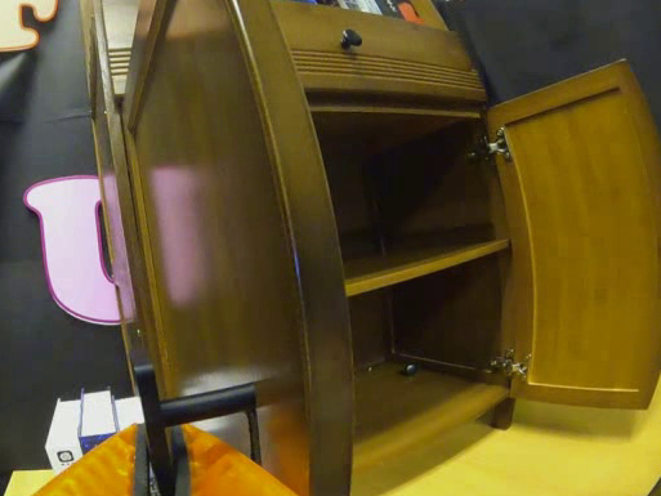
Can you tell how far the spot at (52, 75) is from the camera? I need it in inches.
around 22.8 in

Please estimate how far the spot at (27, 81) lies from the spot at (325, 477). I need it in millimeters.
around 810 mm

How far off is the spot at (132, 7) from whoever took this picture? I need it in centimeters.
around 30.8 cm

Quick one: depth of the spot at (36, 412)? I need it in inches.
around 21.4 in

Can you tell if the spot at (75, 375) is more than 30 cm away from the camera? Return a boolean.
true

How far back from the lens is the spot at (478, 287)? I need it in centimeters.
around 69.9 cm

